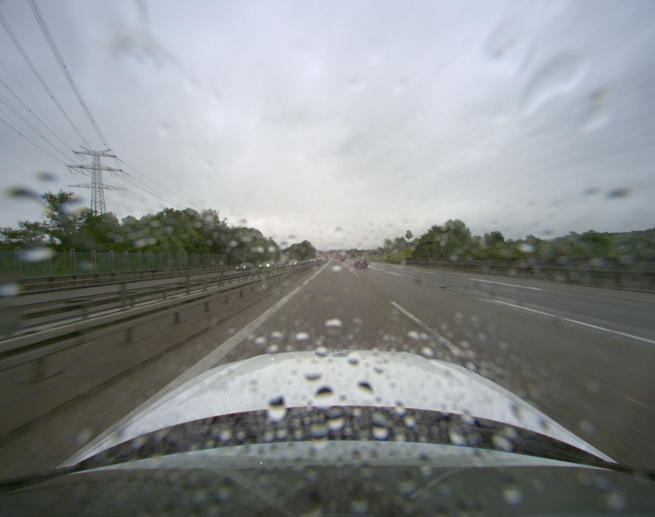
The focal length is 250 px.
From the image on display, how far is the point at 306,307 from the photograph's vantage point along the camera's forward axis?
7786mm

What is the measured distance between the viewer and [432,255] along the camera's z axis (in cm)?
4567

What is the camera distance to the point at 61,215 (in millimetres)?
42617

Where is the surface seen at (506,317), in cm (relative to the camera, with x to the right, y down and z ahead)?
(441, 151, 619)

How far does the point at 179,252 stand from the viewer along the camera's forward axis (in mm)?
43877

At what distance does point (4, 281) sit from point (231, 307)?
24.3 meters

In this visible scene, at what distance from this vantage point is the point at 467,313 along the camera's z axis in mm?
6704

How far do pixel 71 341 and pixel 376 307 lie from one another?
21.3ft

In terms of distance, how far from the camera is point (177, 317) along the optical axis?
19.0 ft

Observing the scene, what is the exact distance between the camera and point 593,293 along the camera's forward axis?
991cm

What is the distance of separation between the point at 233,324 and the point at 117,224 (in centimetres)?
6631

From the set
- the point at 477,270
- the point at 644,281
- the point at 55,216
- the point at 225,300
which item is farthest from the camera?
the point at 55,216

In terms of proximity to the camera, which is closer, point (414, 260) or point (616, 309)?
point (616, 309)

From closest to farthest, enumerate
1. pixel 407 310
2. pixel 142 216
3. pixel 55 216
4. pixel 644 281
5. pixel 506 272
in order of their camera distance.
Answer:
pixel 407 310, pixel 644 281, pixel 506 272, pixel 55 216, pixel 142 216

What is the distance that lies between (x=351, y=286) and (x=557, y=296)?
28.0 ft

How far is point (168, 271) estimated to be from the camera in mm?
37001

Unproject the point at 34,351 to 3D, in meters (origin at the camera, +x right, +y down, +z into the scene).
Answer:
(-3.35, 1.04, 2.76)

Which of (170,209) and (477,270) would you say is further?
(170,209)

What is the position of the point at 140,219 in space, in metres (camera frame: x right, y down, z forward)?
(-53.97, -10.47, 68.96)

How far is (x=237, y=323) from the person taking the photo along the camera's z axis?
5999 mm

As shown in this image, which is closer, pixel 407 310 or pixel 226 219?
pixel 407 310

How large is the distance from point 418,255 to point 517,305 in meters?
45.9

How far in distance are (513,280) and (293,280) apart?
14.0 meters
